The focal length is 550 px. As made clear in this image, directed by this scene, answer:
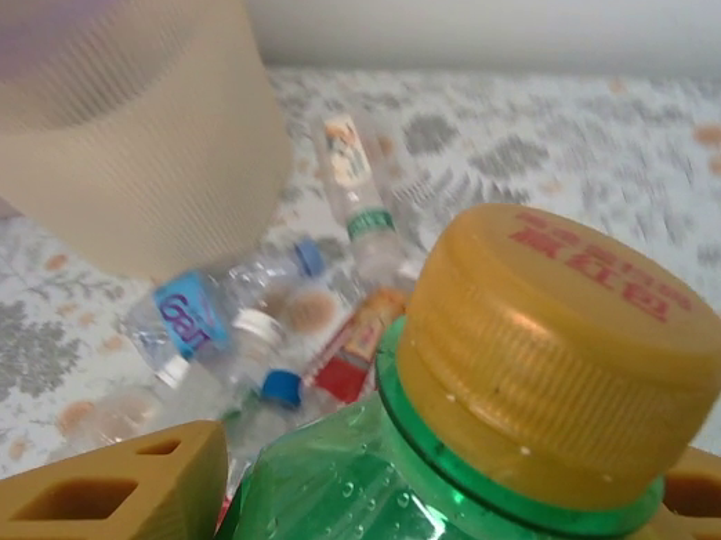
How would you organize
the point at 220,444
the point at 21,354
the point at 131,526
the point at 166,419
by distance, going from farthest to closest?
the point at 21,354
the point at 166,419
the point at 220,444
the point at 131,526

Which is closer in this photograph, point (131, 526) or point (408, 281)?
point (131, 526)

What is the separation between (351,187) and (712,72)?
1.388 ft

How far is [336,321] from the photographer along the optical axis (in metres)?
0.456

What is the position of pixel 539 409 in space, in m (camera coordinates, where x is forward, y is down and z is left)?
(0.051, 0.013, -0.017)

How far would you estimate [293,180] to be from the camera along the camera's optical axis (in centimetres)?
56.2

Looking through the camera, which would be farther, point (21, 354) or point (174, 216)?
point (21, 354)

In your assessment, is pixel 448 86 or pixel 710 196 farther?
pixel 448 86

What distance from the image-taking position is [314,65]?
0.730 meters

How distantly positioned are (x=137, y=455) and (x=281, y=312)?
0.396 meters

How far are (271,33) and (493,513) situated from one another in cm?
75.0

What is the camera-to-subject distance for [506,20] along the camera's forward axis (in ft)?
1.941

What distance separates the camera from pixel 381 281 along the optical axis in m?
0.449

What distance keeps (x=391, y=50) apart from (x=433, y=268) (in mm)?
672

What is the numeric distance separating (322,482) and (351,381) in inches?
11.64

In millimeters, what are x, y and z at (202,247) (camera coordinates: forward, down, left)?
(473, -19, 136)

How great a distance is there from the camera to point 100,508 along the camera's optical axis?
2.95 inches

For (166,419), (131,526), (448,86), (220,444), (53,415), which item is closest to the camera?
(131,526)

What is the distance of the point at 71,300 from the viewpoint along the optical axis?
53.3 cm

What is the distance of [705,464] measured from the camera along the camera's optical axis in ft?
0.234

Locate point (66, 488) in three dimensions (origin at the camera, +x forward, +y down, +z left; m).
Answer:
(0.073, 0.028, 0.038)

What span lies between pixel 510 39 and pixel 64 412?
58.7cm

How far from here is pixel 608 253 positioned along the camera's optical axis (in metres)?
0.065
